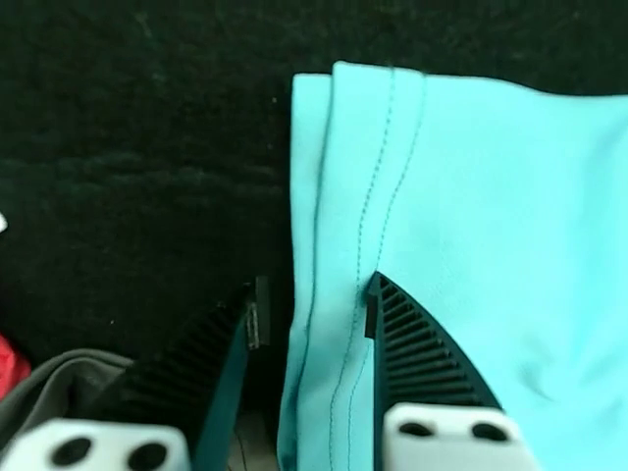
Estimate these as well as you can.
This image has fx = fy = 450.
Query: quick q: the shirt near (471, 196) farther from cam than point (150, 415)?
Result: Yes.
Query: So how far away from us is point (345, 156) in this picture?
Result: 10.4 centimetres.
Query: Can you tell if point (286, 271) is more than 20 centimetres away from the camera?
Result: No.
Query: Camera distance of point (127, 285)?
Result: 12.4 centimetres.
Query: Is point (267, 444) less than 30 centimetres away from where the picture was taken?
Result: Yes.
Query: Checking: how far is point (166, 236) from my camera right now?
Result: 11.6 centimetres.
